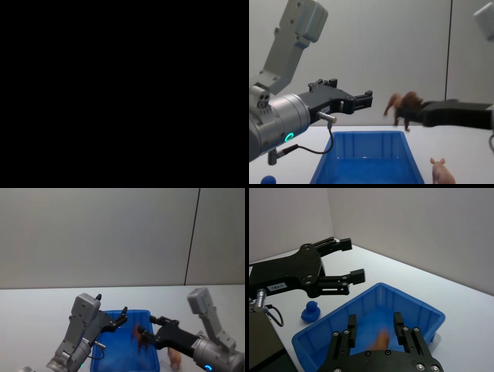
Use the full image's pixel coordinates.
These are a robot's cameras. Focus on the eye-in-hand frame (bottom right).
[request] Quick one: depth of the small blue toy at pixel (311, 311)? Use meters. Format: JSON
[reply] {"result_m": 0.383}
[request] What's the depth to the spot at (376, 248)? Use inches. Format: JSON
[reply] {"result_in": 27.9}
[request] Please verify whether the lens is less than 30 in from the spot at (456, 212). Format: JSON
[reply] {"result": true}
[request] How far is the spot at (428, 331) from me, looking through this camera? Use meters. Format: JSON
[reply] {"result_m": 0.263}
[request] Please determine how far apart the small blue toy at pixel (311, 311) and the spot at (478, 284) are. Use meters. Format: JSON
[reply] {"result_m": 0.495}
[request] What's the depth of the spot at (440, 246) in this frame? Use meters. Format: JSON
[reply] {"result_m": 0.496}
